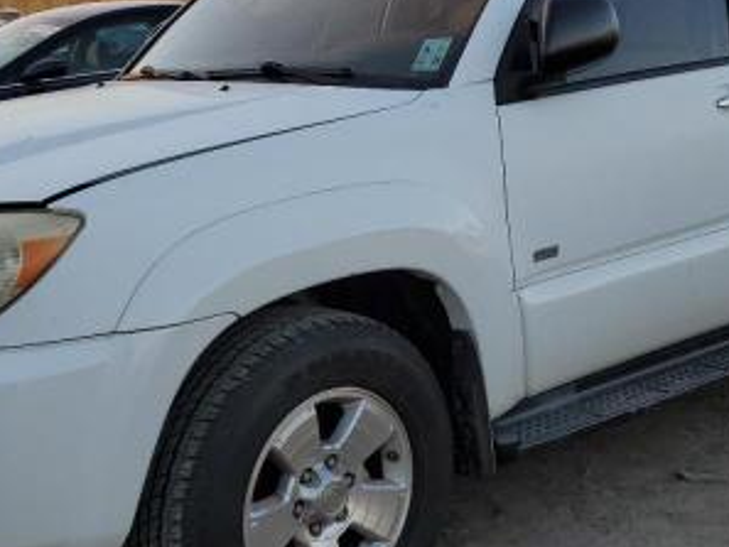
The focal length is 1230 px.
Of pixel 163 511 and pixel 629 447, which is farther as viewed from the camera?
pixel 629 447

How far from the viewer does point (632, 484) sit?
391 cm

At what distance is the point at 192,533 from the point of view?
2.58m

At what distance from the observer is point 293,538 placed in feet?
9.26

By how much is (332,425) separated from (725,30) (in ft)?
6.05

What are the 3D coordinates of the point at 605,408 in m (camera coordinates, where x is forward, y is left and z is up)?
(3.44, -0.68, -0.38)

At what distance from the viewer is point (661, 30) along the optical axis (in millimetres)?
3626

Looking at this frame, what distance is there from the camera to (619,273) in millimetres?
3414

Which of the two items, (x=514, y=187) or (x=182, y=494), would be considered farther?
(x=514, y=187)

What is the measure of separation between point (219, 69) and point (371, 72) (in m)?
0.60

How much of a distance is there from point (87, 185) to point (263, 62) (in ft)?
3.82

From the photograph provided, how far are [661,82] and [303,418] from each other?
60.2 inches

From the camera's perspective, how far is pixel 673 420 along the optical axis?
447 centimetres

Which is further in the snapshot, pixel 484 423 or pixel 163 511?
pixel 484 423

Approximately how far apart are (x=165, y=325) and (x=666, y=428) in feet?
8.04

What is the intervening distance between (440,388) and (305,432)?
52 centimetres

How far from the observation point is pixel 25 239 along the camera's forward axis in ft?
8.14

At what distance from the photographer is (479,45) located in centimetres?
319

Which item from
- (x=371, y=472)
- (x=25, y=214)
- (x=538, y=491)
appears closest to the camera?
(x=25, y=214)

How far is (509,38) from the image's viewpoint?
322cm

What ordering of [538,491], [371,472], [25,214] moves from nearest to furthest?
[25,214], [371,472], [538,491]

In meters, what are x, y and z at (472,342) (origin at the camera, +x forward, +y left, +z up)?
(3.09, -0.27, -0.17)

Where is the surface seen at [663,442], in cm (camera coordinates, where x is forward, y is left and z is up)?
(426, -105, -59)
